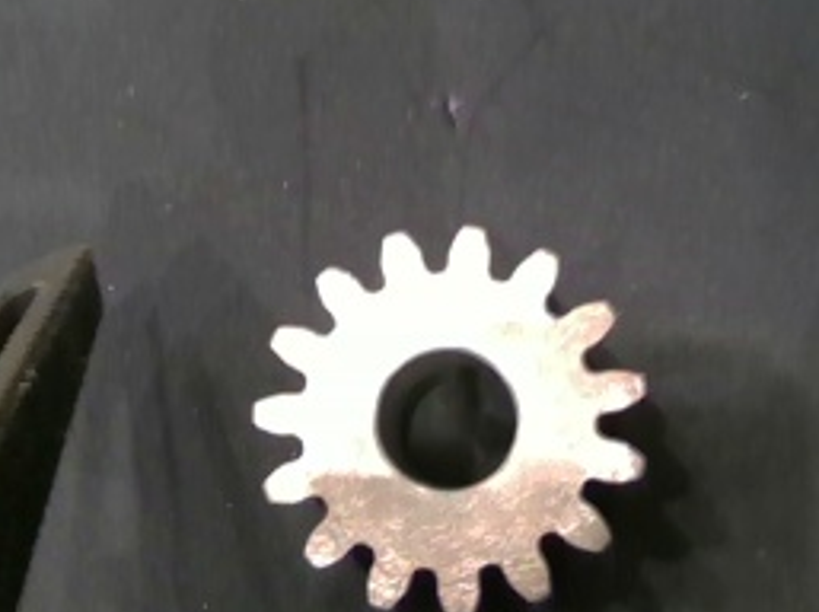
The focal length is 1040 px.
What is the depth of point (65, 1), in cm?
14.7
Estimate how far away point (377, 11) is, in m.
0.142
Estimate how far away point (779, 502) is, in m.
0.129
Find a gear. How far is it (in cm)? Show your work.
Pixel: (450, 530)
Edge pixels: (332, 332), (608, 543)
Size in the image = sqrt((608 - 332)**2 + (543 - 332)**2) = 347 px
Real size ~ 3.8 cm
Distance = focal length * real size / size in the image = 1040 * 3.8 / 347 = 11.4 cm
